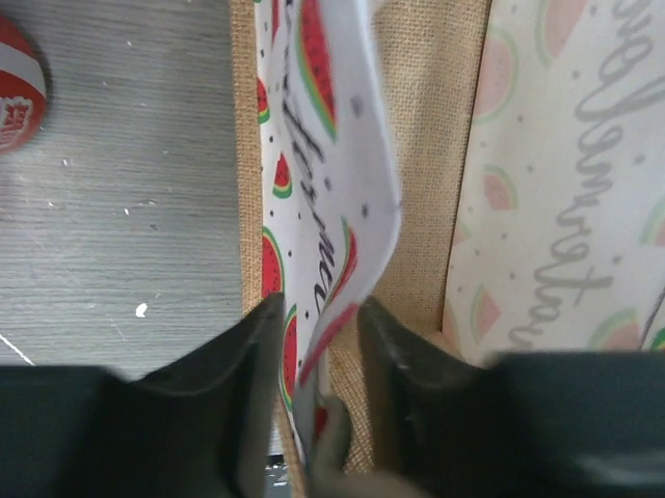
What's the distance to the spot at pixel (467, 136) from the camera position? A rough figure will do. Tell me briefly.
In camera coordinates, the spot at pixel (467, 136) has a depth of 23 centimeters.

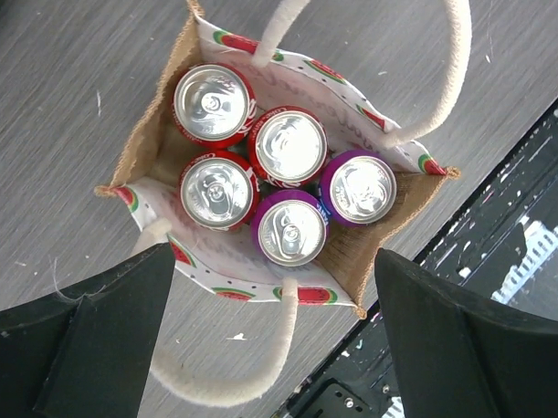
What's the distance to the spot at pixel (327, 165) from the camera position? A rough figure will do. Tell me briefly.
In camera coordinates, the spot at pixel (327, 165) has a depth of 29 centimeters.

